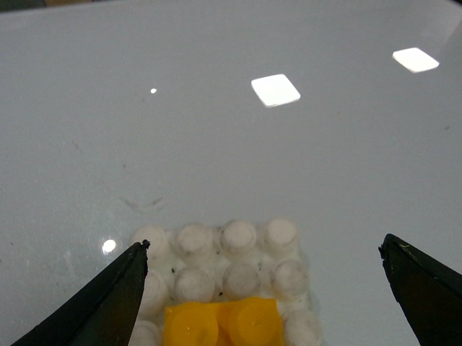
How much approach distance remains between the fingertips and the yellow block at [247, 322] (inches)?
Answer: 0.2 inches.
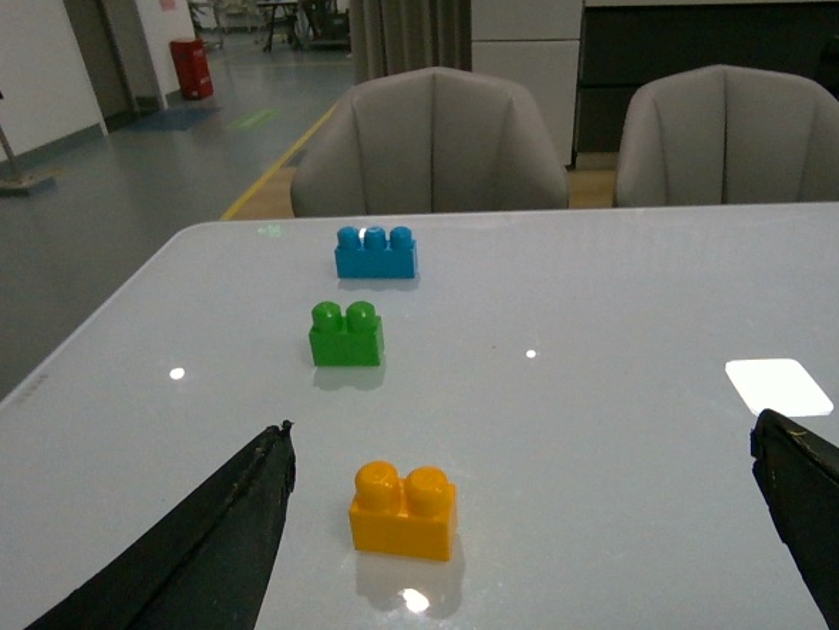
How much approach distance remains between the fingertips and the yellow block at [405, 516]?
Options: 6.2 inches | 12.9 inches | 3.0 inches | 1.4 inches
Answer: 6.2 inches
